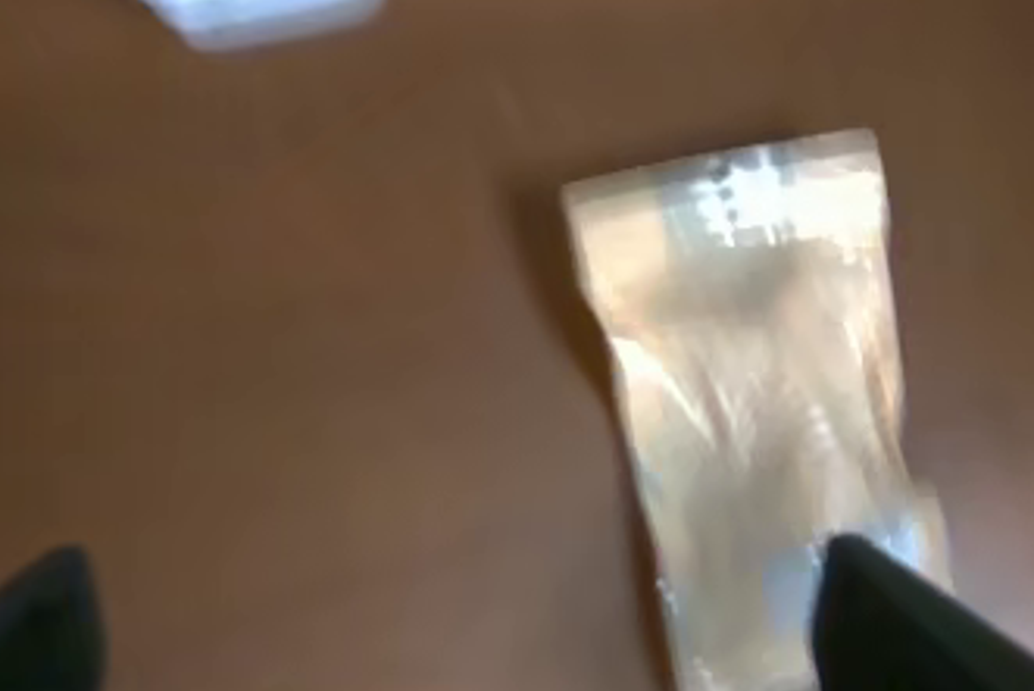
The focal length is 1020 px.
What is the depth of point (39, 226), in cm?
36.6
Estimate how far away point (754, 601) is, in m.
0.425
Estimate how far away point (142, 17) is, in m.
0.386
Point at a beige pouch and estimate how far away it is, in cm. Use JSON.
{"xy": [729, 239], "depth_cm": 42.0}
